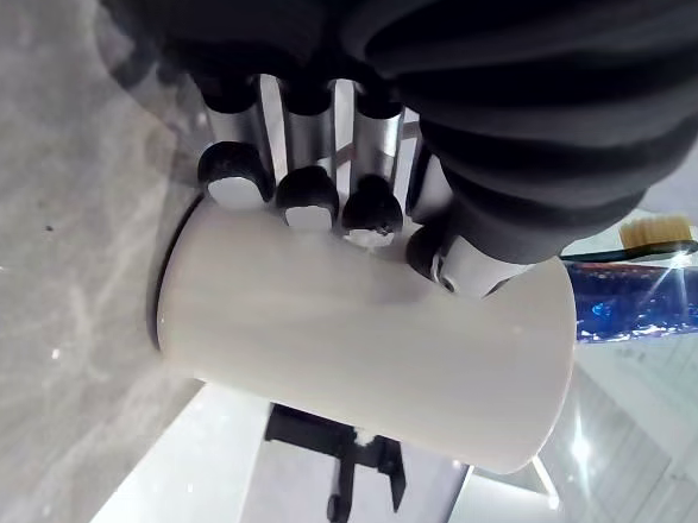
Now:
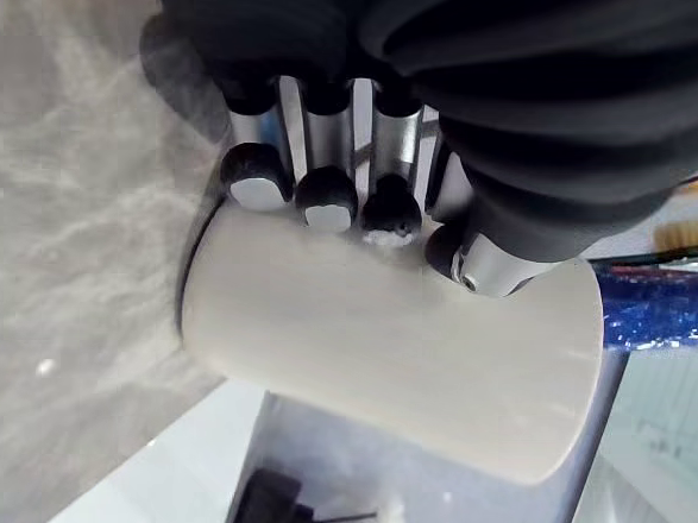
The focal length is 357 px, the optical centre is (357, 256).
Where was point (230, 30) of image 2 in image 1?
on the gripper
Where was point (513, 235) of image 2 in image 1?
on the gripper
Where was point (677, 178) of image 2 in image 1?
on the gripper
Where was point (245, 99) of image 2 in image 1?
on the gripper
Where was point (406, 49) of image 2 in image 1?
on the gripper
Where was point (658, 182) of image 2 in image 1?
on the gripper
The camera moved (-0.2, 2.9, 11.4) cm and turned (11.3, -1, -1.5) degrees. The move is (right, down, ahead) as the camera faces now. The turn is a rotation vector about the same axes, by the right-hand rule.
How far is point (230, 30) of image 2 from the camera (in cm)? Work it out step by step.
In image 1: it moves with the camera, so can't triangulate
Estimated depth ≈ 7.1 cm
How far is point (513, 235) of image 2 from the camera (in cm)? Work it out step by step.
In image 1: it moves with the camera, so can't triangulate
Estimated depth ≈ 7.5 cm
